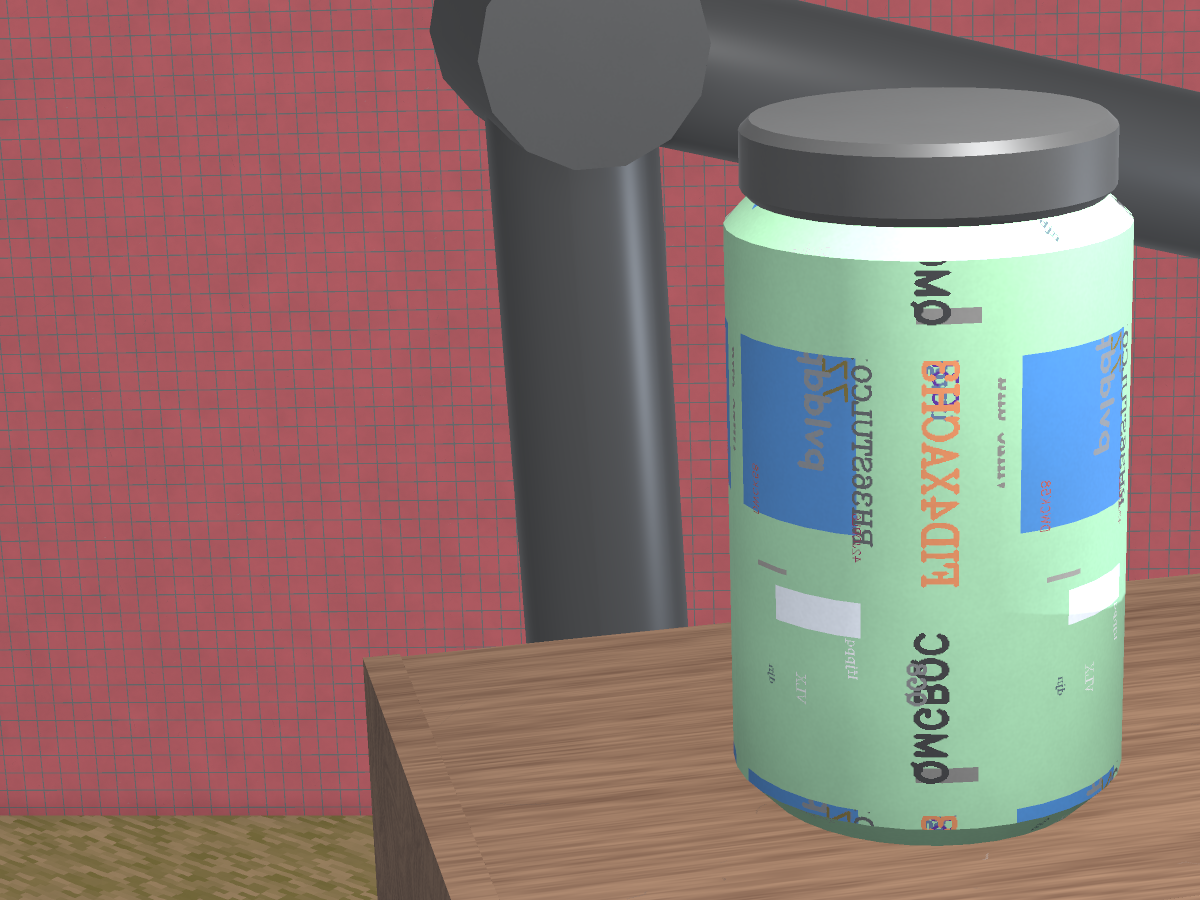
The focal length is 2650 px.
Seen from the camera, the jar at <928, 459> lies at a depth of 478 mm.
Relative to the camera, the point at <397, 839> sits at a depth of 572 mm.
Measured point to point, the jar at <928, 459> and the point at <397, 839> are 162 mm apart.
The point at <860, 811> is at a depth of 501 mm.
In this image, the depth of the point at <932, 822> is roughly 497 mm.
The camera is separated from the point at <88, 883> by 3941 mm.
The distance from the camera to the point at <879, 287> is 471 mm.
